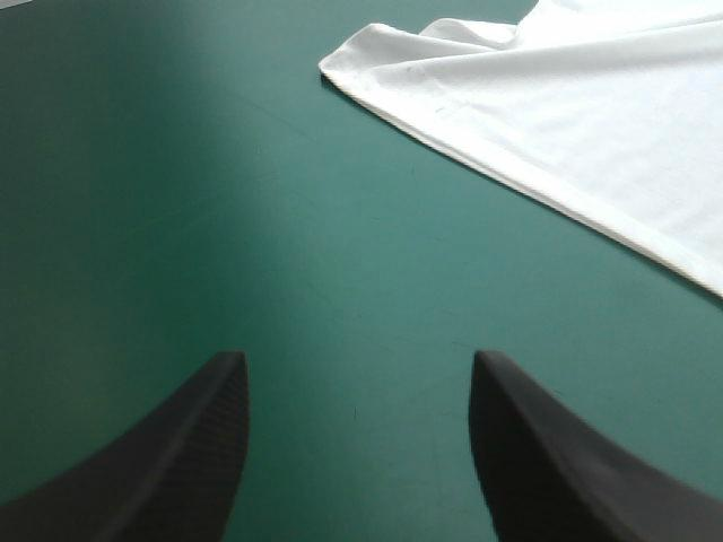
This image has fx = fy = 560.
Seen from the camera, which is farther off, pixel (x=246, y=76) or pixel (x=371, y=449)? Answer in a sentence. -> Pixel (x=246, y=76) is further away.
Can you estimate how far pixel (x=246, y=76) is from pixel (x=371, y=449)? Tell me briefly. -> Close to 13.1 inches.
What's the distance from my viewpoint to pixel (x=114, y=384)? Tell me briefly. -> Maybe 13.1 inches.
